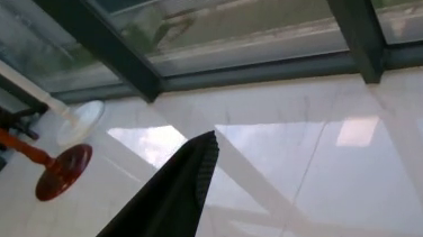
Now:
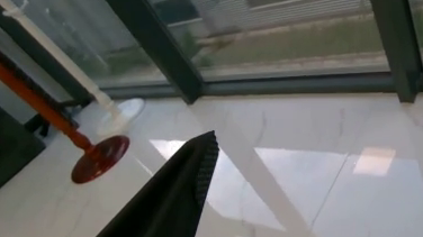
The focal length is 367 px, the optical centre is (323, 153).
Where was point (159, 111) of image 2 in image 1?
[119, 113]
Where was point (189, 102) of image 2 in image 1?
[149, 101]
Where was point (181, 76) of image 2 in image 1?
[135, 74]
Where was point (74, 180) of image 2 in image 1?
[39, 197]
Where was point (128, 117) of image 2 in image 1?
[89, 122]
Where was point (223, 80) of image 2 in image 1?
[181, 73]
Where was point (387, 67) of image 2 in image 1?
[346, 46]
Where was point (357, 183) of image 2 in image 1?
[327, 178]
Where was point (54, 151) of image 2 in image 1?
[16, 166]
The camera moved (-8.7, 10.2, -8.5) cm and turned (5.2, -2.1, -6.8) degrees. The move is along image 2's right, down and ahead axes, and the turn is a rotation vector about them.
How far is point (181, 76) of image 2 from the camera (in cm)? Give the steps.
In image 1: (135, 74)
Lens distortion: small
With the camera's turn undone = (135, 74) rotated by (-5.2, 2.1, 6.8) degrees = (163, 89)
Disparity in x = 163 − 181 = -18 px
Pixels from centre = 163 − 323 = -160 px
Depth = (focal length × move right − pixels from centre × move ahead) / disparity = (367 × (-8.7) − (-160) × (-8.5)) / (-18) = (-3192.9 − 1360) / (-18) = -4552.9 / (-18) = 252.9 cm
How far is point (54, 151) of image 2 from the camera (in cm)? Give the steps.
In image 1: (16, 166)
Lens distortion: small
With the camera's turn undone = (16, 166) rotated by (-5.2, 2.1, 6.8) degrees = (36, 164)
Disparity in x = 36 − 54 = -18 px
Pixels from centre = 36 − 323 = -287 px
Depth = (focal length × move right − pixels from centre × move ahead) / disparity = (367 × (-8.7) − (-287) × (-8.5)) / (-18) = (-3192.9 − 2439.5) / (-18) = -5632.4 / (-18) = 312.9 cm
